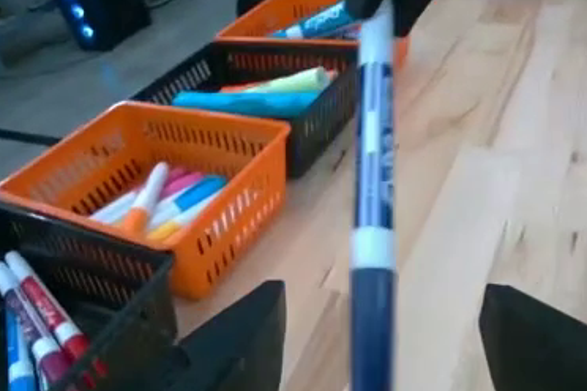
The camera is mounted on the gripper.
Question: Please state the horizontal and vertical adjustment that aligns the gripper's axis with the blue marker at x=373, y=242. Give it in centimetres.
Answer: left: 0.2 / up: 0.6

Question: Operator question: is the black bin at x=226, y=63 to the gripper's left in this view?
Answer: Yes

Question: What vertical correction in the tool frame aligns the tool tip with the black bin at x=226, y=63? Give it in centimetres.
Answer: up: 3.0

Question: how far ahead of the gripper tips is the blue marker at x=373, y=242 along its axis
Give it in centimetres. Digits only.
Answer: 2.1

